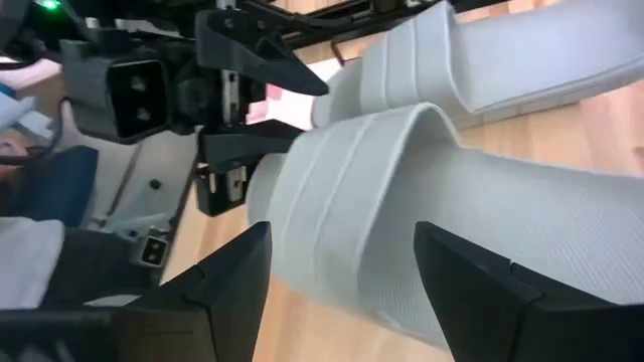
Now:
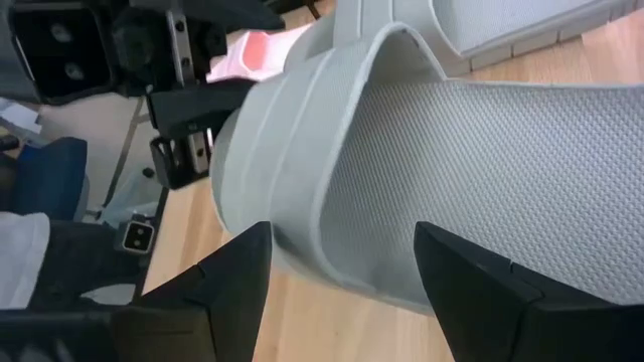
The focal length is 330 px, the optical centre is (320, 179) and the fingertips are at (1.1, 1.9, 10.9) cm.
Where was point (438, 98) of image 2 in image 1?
[456, 161]
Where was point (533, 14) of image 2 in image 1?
[538, 83]
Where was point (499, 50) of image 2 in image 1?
[507, 109]
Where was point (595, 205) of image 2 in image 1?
[589, 255]
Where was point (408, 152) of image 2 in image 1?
[431, 204]
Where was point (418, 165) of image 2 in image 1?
[440, 214]
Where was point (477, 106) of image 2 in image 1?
[490, 171]
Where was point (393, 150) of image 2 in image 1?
[420, 203]
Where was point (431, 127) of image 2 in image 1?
[450, 185]
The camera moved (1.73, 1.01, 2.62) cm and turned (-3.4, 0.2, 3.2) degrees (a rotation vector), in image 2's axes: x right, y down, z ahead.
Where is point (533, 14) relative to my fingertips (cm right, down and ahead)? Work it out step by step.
Same point in image 1: (538, 83)
Lens distortion: small
Without the rotation = (538, 83) rotated by (3.4, -0.2, -3.2) degrees = (534, 49)
Disparity in y = 49 - 14 = 35 px
Pixels from centre = 49 - 179 = -130 px
Depth = (focal length * move down - pixels from centre * move ahead) / disparity = (330 * 1.01 - (-130) * 2.62) / 35 = (333.3 - (-340.6)) / 35 = 673.9 / 35 = 19.3 cm
Right of the camera ≈ 12.7 cm
Down from the camera ≈ -9.8 cm
Offset = (right, down, depth) - fingertips = (12.7, -9.8, 19.3) - (1.1, 1.9, 10.9) = (11.6, -11.7, 8.4) cm
Is that point where the fingertips would close? no
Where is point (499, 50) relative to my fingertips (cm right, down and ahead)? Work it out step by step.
Same point in image 1: (507, 109)
Lens distortion: small
Without the rotation = (507, 109) rotated by (3.4, -0.2, -3.2) degrees = (504, 78)
Disparity in y = 78 - 50 = 28 px
Pixels from centre = 78 - 179 = -101 px
Depth = (focal length * move down - pixels from centre * move ahead) / disparity = (330 * 1.01 - (-101) * 2.62) / 28 = (333.3 - (-264.62)) / 28 = 597.92 / 28 = 21.4 cm
Right of the camera ≈ 11.8 cm
Down from the camera ≈ -8.5 cm
Offset = (right, down, depth) - fingertips = (11.8, -8.5, 21.4) - (1.1, 1.9, 10.9) = (10.7, -10.4, 10.5) cm
Is that point where the fingertips would close? no
